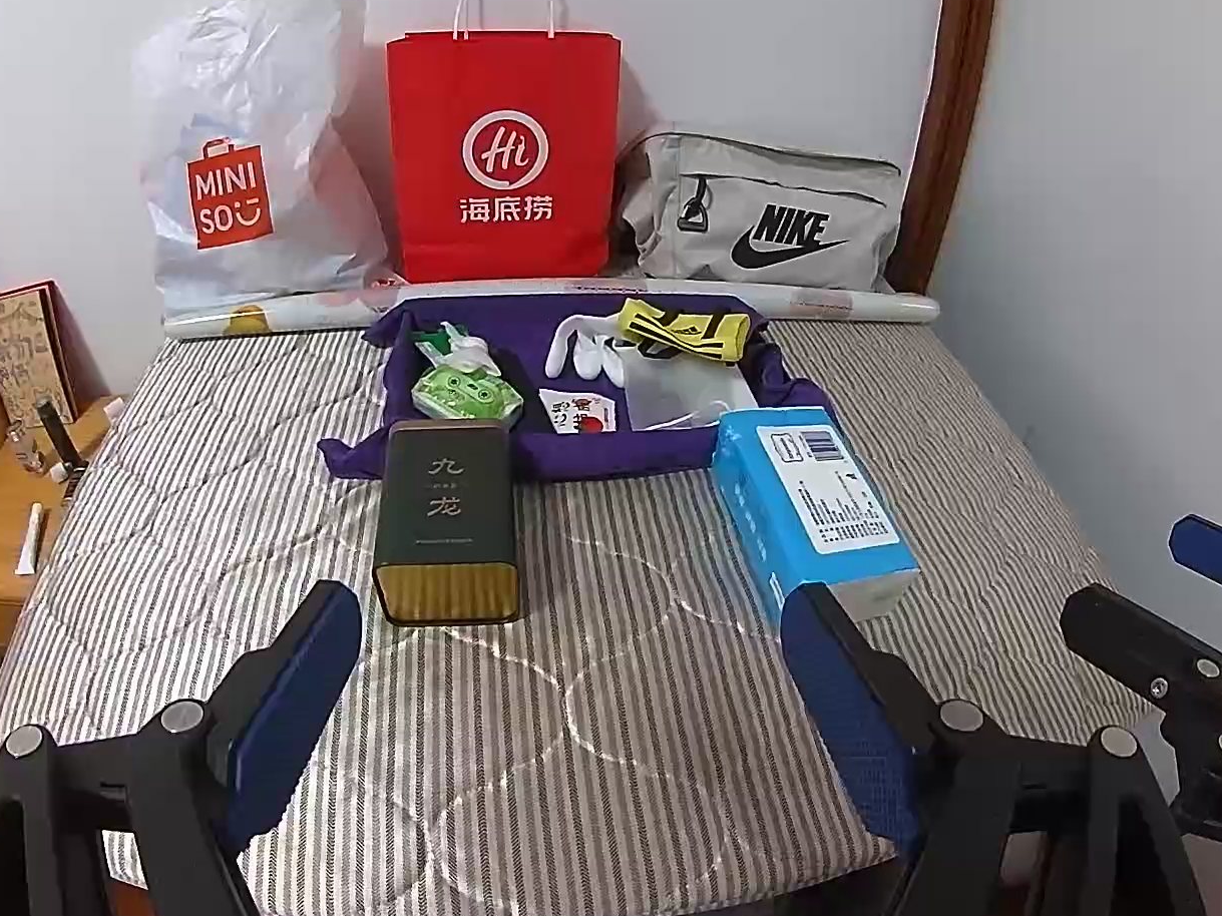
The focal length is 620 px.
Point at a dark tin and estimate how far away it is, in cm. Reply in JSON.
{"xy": [444, 521], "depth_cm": 33.4}
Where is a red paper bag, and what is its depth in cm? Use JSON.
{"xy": [503, 159], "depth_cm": 57.5}
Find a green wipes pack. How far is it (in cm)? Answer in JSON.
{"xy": [467, 393], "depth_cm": 46.2}
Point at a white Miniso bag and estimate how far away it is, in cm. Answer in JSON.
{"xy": [252, 168], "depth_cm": 47.9}
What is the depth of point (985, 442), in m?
0.523
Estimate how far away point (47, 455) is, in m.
0.625
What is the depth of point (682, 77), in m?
0.651
